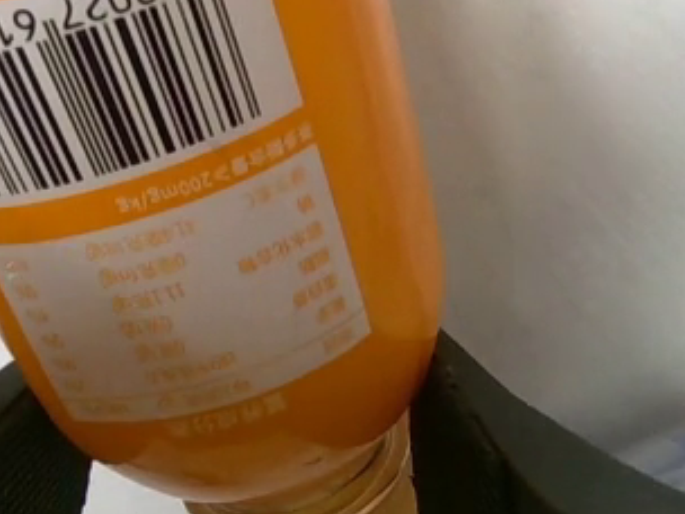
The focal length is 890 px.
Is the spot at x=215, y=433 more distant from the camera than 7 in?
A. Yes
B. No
B.

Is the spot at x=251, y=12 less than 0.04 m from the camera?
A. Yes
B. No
B.

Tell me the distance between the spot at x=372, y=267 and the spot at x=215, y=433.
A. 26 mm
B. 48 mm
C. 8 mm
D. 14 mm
A.

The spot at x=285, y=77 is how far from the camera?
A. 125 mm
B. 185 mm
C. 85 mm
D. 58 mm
C.

